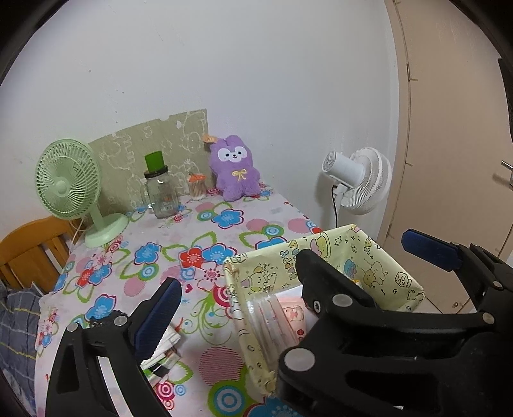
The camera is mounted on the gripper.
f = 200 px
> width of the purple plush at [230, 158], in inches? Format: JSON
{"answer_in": 4.7}
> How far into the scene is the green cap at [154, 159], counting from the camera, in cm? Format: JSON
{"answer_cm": 45.5}
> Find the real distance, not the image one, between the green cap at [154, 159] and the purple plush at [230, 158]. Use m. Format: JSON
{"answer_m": 0.226}
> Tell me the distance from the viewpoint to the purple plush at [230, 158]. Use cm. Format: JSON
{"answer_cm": 56.7}
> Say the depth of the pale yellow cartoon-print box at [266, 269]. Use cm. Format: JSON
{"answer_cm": 24.9}
